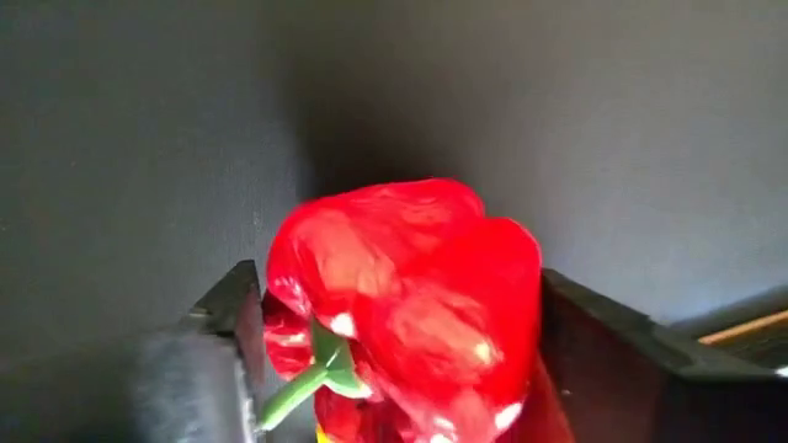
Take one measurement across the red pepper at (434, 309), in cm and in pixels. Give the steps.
Actual size ≈ 6.4 cm
Edge pixels: (279, 299), (537, 316)
Size in pixels = √((537 − 279)² + (316 − 299)²) = 259 px
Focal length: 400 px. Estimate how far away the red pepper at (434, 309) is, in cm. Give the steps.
Distance = focal length × actual size / size in pixels = 400 × 6.4 / 259 = 9.9 cm
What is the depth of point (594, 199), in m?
0.16
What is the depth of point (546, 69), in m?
0.14
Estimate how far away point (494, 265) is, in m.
0.10
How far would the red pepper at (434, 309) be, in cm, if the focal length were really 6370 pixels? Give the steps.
Distance = focal length × actual size / size in pixels = 6370 × 6.4 / 259 = 157.4 cm
